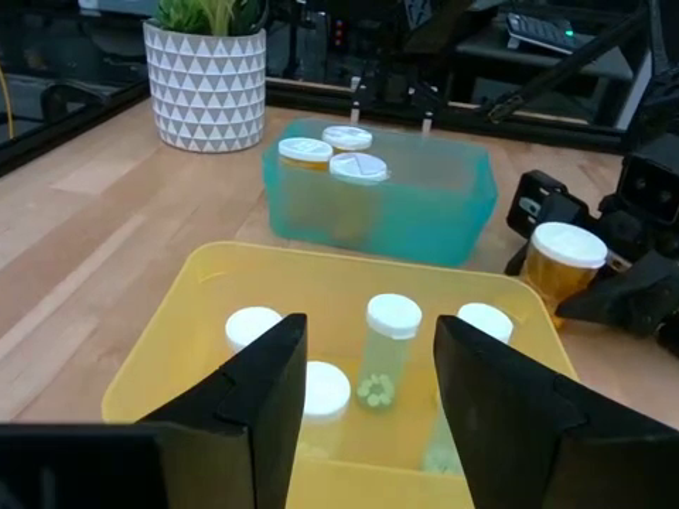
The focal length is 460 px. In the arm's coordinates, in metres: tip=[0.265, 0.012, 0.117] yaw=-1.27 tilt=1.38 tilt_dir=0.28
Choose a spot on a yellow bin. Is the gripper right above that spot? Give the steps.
Yellow bin: pixel (236, 276)
Spot straight below the gripper: below the image
Offset right in the image ≈ -0.055 m
Offset up in the image ≈ 0.135 m
Image right, in the arm's axes = (cos(yaw), sin(yaw)) = (cos(-1.27), sin(-1.27)) = (0.296, -0.955)
Image up, in the arm's axes = (-sin(yaw), cos(yaw)) = (0.955, 0.296)
Move = offset right · image right + offset up · image up = -0.055 · (0.296, -0.955) + 0.135 · (0.955, 0.296) = (0.113, 0.092) m
Goal = tip + move = (0.265, 0.012) + (0.113, 0.092) = (0.378, 0.104) m
Length of the move = √(0.113² + 0.092²) = 0.146 m
Lined up (within 0.02 m)? 0.146 ≥ 0.02, so no
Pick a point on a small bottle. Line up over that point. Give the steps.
Small bottle: pixel (393, 311)
Spot straight below the gripper: below the image
Offset right in the image ≈ 0.028 m
Offset up in the image ≈ 0.097 m
Image right, in the arm's axes = (cos(yaw), sin(yaw)) = (cos(-1.27), sin(-1.27)) = (0.296, -0.955)
Image up, in the arm's axes = (-sin(yaw), cos(yaw)) = (0.955, 0.296)
Move = offset right · image right + offset up · image up = 0.028 · (0.296, -0.955) + 0.097 · (0.955, 0.296) = (0.101, 0.002) m
Goal = tip + move = (0.265, 0.012) + (0.101, 0.002) = (0.366, 0.014) m
Length of the move = √(0.101² + 0.002²) = 0.101 m
Lined up before moving (within 0.02 m)? 0.101 ≥ 0.02, so no
